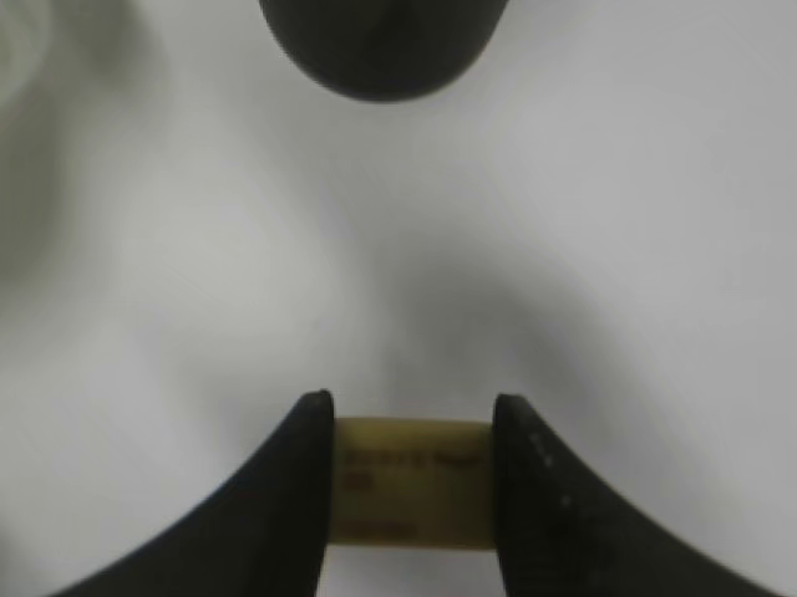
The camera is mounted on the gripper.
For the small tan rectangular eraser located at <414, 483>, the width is 1 inch.
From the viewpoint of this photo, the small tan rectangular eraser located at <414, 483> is 4 inches away.
